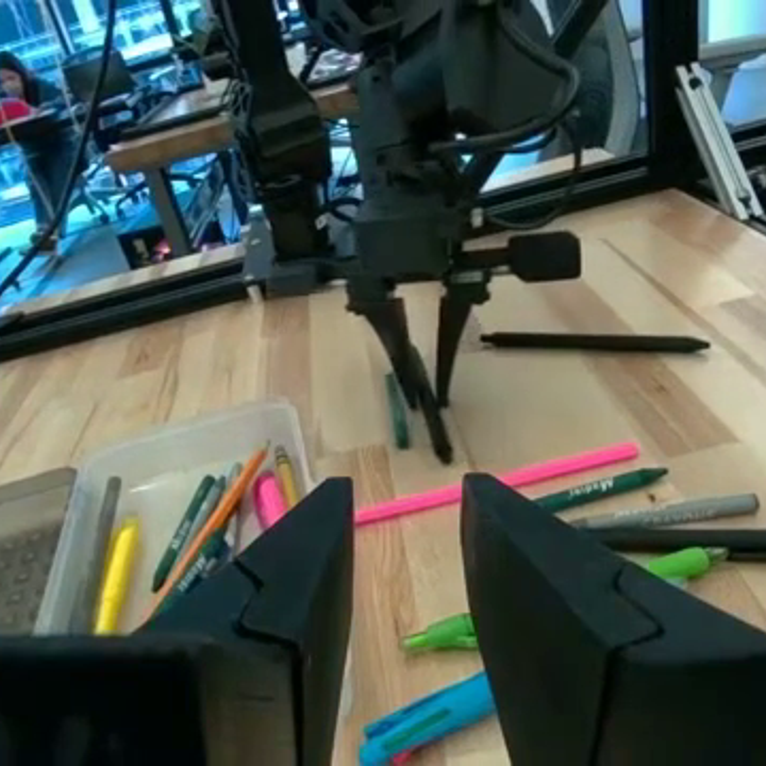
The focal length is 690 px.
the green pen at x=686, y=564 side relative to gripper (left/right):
right
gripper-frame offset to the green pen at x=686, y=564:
right: 129mm, down: 109mm, forward: 146mm
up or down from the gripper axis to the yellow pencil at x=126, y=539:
down
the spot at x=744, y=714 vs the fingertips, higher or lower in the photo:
lower
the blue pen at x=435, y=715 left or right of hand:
right
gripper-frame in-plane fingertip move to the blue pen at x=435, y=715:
right: 22mm, down: 141mm
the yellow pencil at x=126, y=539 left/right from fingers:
left: 131mm
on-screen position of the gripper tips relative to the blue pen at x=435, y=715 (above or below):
above
